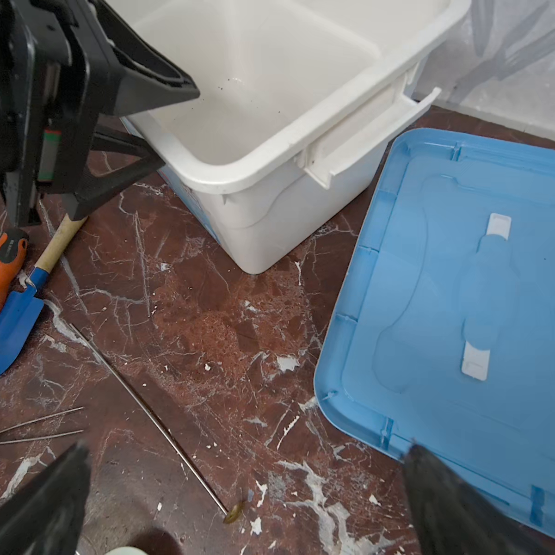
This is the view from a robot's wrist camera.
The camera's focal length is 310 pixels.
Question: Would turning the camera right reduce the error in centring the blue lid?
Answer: yes

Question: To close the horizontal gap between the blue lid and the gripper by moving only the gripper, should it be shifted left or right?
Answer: right

